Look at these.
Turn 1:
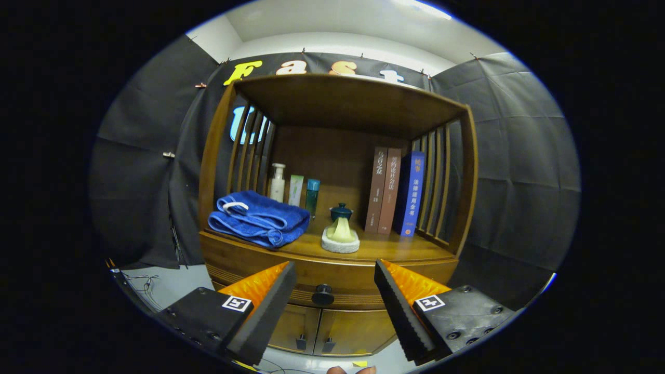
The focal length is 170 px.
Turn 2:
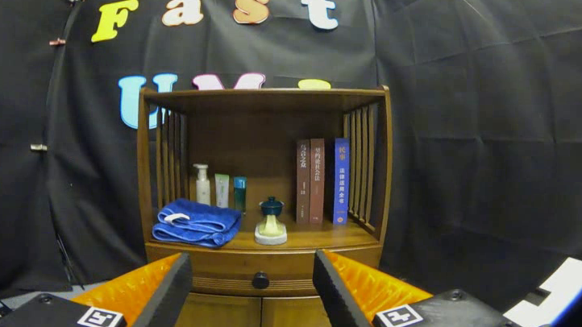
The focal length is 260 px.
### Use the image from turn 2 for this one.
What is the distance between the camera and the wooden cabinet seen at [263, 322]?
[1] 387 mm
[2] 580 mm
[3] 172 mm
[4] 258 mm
[2] 580 mm

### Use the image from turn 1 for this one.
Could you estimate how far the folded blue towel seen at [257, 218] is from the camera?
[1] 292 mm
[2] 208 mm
[1] 292 mm

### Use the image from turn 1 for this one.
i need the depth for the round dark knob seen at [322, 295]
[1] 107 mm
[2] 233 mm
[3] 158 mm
[2] 233 mm

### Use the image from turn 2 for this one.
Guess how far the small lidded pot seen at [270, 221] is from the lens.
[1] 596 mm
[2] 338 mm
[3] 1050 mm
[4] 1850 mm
[1] 596 mm

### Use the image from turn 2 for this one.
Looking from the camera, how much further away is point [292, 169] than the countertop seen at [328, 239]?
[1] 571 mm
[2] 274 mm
[2] 274 mm

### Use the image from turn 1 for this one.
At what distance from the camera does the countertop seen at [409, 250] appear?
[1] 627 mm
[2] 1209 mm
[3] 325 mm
[3] 325 mm

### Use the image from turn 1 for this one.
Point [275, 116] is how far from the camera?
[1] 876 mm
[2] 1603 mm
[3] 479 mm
[3] 479 mm

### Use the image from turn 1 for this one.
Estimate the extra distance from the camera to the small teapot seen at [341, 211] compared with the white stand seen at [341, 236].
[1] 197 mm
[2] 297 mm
[1] 197 mm

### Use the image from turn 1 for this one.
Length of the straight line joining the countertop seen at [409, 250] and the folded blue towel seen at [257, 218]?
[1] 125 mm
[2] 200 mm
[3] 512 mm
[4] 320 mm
[4] 320 mm

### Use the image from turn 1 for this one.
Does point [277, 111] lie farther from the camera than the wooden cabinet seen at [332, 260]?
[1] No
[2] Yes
[2] Yes

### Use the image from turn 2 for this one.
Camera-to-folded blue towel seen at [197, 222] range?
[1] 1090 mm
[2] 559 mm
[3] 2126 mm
[2] 559 mm

